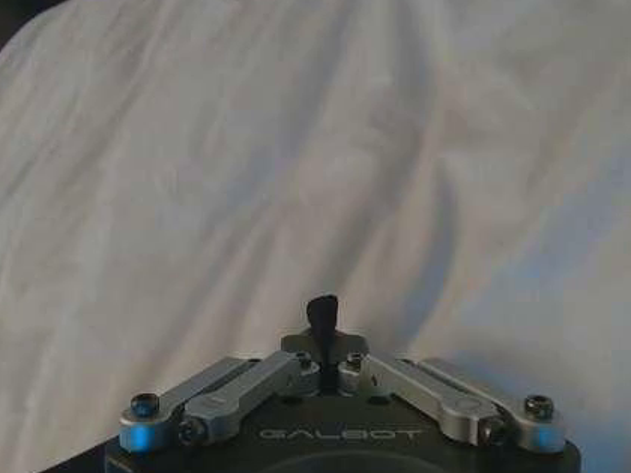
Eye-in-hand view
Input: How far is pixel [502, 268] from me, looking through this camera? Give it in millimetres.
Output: ~235 millimetres.
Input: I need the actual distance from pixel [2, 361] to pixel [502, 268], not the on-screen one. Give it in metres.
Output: ~0.322 metres.
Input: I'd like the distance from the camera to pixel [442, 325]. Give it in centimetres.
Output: ~23.6 centimetres.
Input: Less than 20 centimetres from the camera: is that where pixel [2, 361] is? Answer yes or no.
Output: No.
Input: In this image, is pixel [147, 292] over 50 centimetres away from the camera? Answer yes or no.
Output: No.
